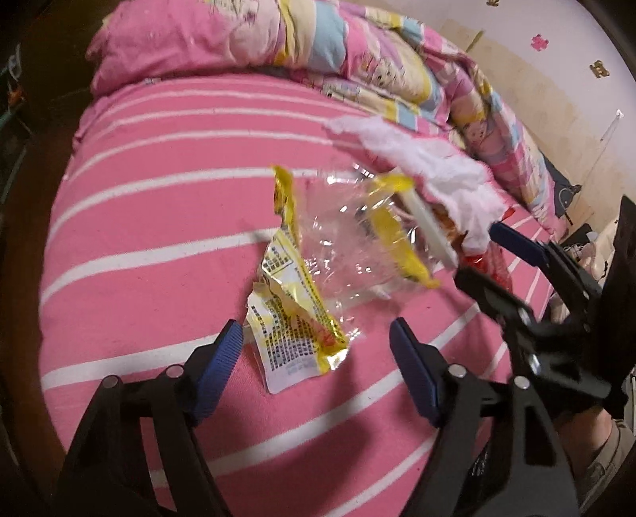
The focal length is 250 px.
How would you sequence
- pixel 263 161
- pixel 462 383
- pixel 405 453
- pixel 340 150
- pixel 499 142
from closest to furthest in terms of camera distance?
pixel 462 383, pixel 405 453, pixel 263 161, pixel 340 150, pixel 499 142

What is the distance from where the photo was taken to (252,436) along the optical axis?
0.328ft

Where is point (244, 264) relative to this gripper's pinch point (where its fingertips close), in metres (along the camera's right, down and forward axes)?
(-0.046, -0.031, 0.025)

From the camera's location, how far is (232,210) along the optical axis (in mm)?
175

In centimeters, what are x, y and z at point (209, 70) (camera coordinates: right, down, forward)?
(-18.4, -32.5, 29.7)

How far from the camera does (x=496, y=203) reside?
257mm

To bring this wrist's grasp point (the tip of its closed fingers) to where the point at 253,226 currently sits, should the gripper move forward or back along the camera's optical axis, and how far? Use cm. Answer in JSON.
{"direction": "forward", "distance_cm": 4.4}

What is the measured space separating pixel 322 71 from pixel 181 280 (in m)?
0.476

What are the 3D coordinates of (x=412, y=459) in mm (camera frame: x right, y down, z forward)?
(68, 143, 120)

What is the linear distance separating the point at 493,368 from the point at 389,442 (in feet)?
0.518

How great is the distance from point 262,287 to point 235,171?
12.9cm

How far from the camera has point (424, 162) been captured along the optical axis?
0.217m

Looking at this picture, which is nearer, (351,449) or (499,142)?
(351,449)

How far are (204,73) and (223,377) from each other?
1.480 ft

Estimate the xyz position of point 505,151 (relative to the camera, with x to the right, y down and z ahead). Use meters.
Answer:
(0.616, -0.352, 0.562)

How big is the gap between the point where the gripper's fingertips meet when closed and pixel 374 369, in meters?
0.057

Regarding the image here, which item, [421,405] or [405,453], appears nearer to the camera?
[421,405]

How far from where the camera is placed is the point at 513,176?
622 mm

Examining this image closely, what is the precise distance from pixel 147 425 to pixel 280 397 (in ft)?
0.253

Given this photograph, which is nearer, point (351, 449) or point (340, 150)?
point (351, 449)

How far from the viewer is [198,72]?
0.289 meters

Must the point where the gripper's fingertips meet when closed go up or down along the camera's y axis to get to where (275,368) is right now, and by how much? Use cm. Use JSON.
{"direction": "down", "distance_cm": 2.1}

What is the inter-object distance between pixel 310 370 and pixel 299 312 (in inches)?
1.52

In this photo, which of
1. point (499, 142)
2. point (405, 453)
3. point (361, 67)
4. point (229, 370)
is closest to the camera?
point (229, 370)

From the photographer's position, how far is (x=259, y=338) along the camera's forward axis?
10.8 cm

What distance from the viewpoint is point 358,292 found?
0.174m

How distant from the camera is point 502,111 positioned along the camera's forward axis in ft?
1.513
